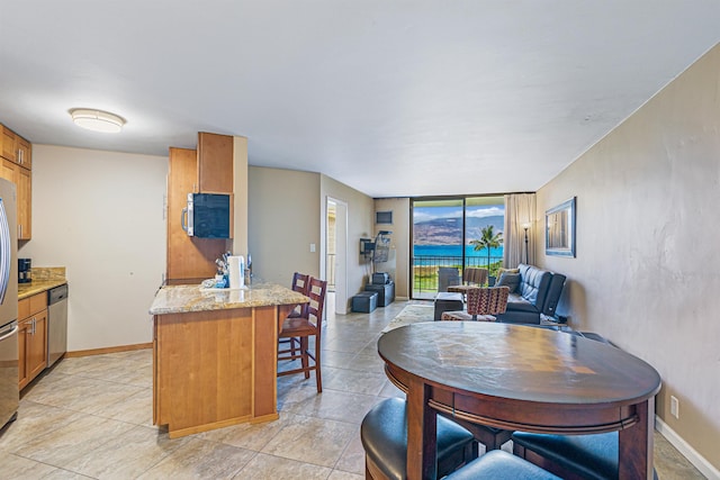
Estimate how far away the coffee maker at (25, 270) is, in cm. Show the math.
Edges: (24, 258), (24, 283)
True span ≈ 26.0 cm
Span in the image = 283 − 258 = 25 px
Focal length ≈ 350 px
Distance from the camera = focal length × true span / span in the image = 350 × 26.0 / 25 = 364.0 cm
